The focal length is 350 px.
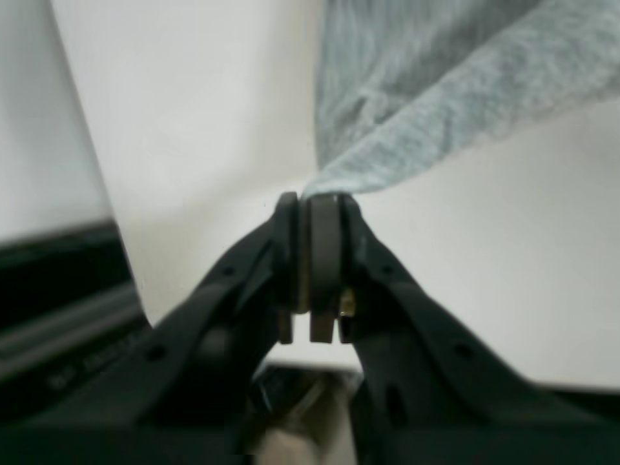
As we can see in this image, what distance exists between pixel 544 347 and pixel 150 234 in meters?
0.30

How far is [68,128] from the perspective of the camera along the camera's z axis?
461mm

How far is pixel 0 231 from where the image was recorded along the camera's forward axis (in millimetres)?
419

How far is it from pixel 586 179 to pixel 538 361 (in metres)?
0.10

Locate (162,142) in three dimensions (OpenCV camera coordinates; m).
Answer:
(-0.116, -0.071, 0.277)

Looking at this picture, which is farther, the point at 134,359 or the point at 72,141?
the point at 72,141

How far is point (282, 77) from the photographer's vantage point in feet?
0.72

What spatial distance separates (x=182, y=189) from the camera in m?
0.28

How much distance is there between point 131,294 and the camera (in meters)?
1.04

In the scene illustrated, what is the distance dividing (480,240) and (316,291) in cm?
13.2

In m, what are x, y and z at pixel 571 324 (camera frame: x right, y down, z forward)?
(0.135, 0.048, 0.178)

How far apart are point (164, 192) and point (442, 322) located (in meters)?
0.27

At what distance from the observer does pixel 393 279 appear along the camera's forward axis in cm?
8.1

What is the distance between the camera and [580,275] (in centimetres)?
17.2

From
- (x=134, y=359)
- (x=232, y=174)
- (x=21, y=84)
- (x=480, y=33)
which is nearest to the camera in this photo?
(x=134, y=359)

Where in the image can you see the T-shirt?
(442, 90)

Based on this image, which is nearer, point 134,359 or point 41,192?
point 134,359

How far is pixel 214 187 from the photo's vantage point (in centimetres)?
26.4
